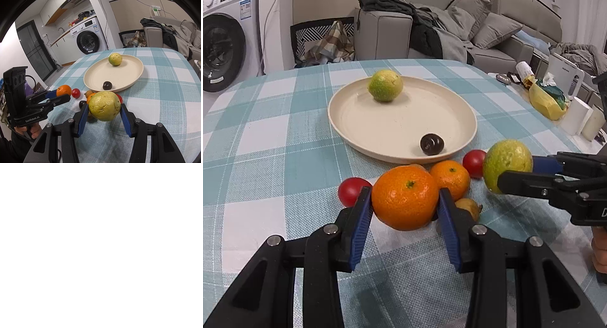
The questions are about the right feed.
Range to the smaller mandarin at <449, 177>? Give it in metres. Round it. 0.17
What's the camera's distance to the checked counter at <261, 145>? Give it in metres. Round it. 0.20
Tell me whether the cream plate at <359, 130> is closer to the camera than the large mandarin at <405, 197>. no
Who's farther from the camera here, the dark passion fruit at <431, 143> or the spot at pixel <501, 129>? spot at pixel <501, 129>
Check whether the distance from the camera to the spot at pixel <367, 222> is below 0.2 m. yes
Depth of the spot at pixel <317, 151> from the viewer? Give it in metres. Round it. 0.21
